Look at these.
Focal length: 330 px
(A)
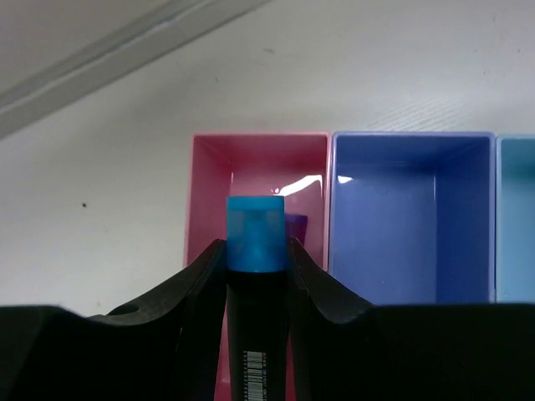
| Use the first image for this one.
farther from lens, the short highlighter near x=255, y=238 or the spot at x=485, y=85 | the spot at x=485, y=85 |
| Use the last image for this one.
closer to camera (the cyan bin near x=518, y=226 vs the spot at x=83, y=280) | the cyan bin near x=518, y=226 |
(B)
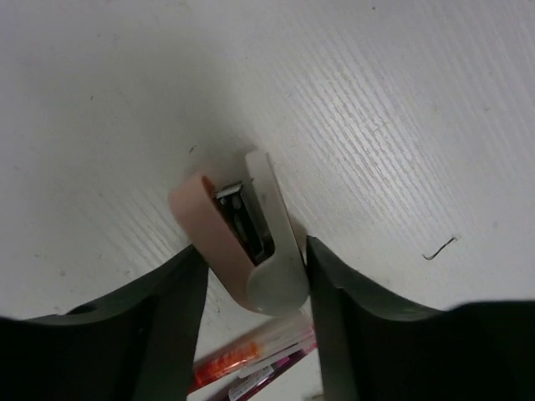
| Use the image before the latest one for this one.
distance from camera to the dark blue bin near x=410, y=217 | 21.8 centimeters |
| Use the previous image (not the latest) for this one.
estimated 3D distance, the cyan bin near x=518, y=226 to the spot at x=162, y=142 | 25.5 centimeters |
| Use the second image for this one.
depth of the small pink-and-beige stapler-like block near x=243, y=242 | 13.5 centimeters |
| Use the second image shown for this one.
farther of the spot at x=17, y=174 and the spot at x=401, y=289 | the spot at x=401, y=289 |
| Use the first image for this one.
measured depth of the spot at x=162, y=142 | 25.8 centimeters |
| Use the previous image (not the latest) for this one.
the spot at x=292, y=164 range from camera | 22.1 centimeters |
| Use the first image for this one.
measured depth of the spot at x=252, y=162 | 22.2 centimeters |
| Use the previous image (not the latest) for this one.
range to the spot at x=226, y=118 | 25.1 centimeters |
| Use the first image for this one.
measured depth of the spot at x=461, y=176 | 18.1 centimeters |
